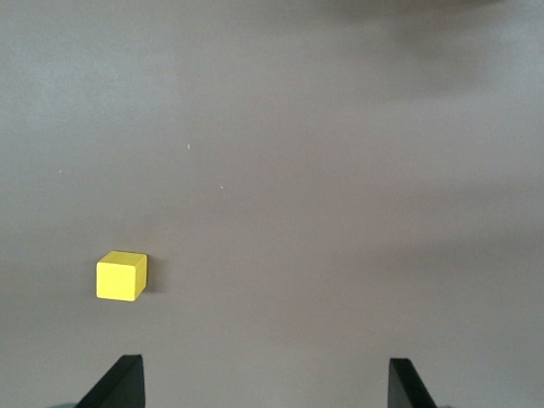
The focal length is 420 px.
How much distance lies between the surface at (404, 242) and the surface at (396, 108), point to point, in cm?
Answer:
18.4 cm
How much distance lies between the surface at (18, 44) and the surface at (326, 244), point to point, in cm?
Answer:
46.3 cm
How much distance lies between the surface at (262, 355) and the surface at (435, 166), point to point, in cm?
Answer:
36.9 cm
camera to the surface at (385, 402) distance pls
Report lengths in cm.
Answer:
62.7 cm
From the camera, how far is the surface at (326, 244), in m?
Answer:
0.575 m
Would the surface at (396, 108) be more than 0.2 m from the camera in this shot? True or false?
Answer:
True
